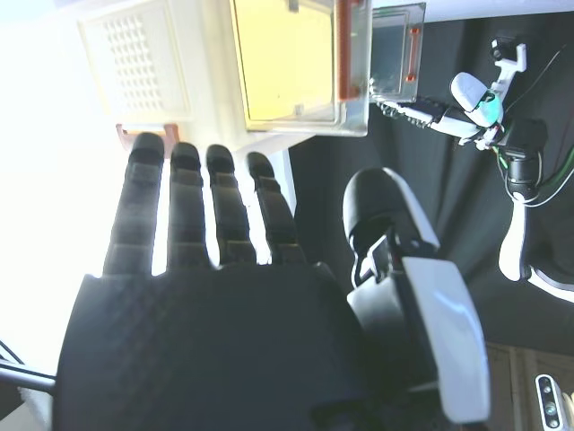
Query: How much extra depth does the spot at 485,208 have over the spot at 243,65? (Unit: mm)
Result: The spot at 485,208 is 577 mm farther back.
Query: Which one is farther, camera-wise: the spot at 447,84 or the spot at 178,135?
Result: The spot at 447,84 is more distant.
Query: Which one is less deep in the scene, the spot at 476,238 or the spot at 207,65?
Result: I'd say the spot at 207,65.
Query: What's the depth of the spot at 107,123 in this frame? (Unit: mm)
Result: About 257 mm.
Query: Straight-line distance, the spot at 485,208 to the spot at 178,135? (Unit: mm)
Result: 851 mm
